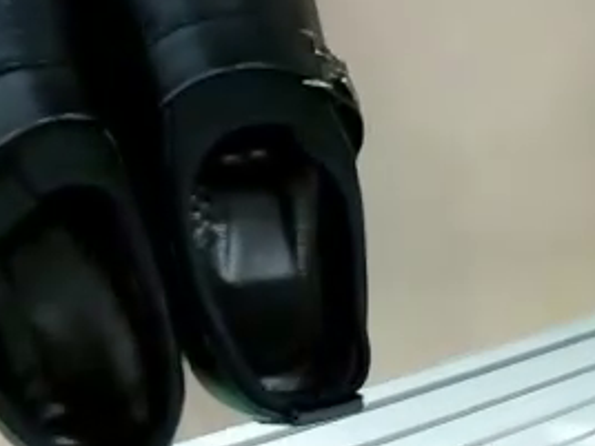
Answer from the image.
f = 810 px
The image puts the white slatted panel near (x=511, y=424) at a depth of 58.8 centimeters.
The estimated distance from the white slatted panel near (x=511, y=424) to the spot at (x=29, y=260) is 45.1 centimeters.
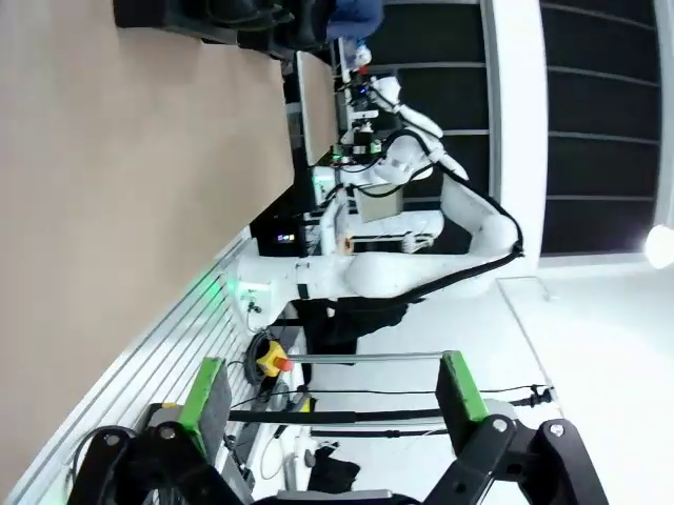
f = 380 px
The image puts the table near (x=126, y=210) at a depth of 35.1 centimeters.
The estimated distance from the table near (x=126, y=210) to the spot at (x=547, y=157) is 486.6 centimeters.
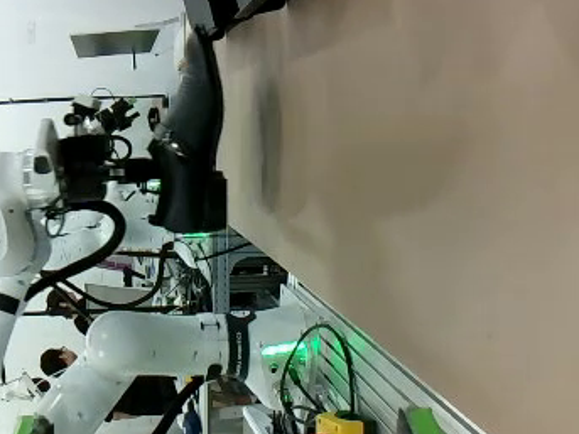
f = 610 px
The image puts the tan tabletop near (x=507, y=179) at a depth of 33.4 centimeters.
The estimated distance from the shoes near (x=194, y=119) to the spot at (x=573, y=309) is 56.7 centimeters.
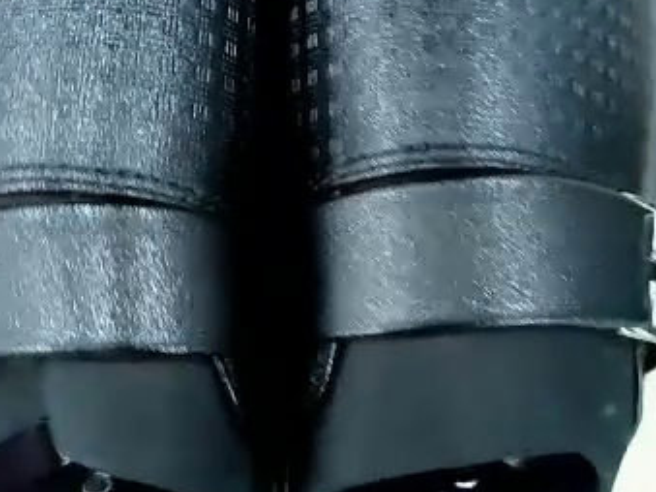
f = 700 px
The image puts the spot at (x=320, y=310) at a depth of 10.2 centimeters.
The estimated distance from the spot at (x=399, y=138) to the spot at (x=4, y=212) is 5.6 centimeters.
